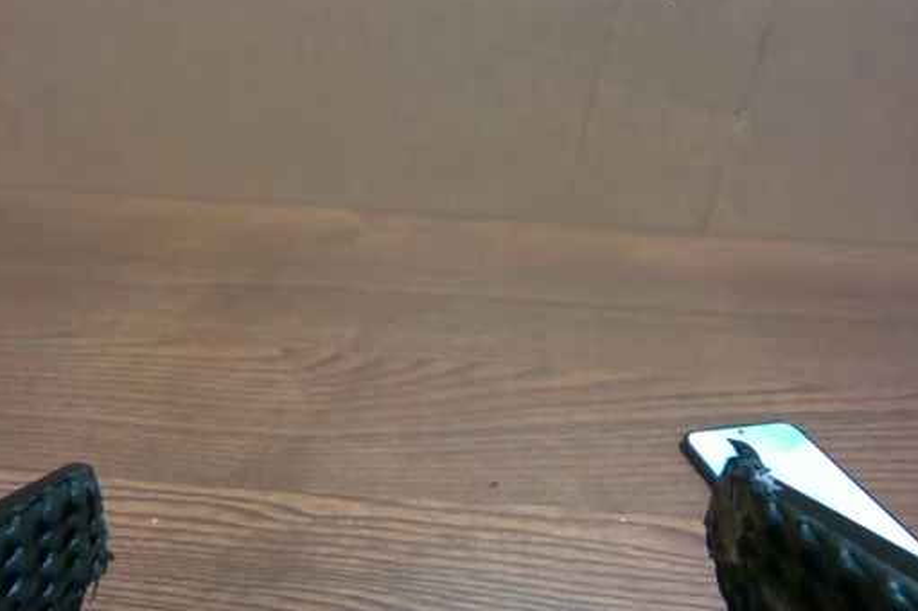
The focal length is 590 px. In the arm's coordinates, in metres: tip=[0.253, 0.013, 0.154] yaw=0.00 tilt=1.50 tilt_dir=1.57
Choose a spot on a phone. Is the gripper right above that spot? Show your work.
Phone: at (802, 466)
Spot straight below the gripper: below the image
Gap right in the image ~ 0.241 m
Gap up in the image ~ 0.165 m
Image right, in the arm's axes = (cos(yaw), sin(yaw)) = (cos(0.00), sin(0.00)) = (1.000, 0.000)
Image up, in the arm's axes = (-sin(yaw), cos(yaw)) = (0.000, 1.000)
Move = gap right * image right + gap up * image up = 0.241 * (1.000, 0.000) + 0.165 * (0.000, 1.000) = (0.241, 0.165) m
New position = tip + move = (0.253, 0.013) + (0.241, 0.165) = (0.494, 0.178) m
Length of the move = sqrt(0.241**2 + 0.165**2) = 0.292 m
Lined up (within 0.02 m)? 0.292 >= 0.02, so no
